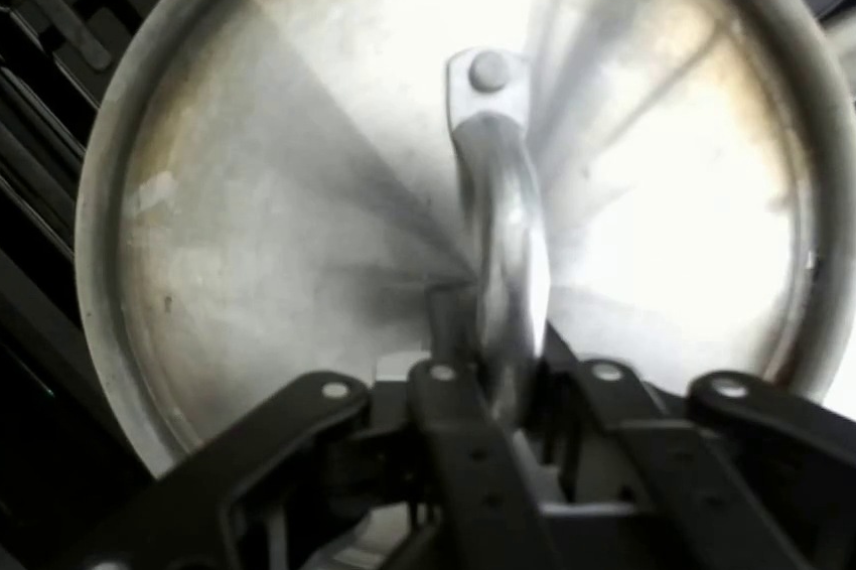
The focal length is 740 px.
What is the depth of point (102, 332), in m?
0.197
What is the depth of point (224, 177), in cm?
19.4
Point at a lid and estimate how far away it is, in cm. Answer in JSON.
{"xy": [274, 226], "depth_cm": 19.1}
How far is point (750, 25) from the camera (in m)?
0.180
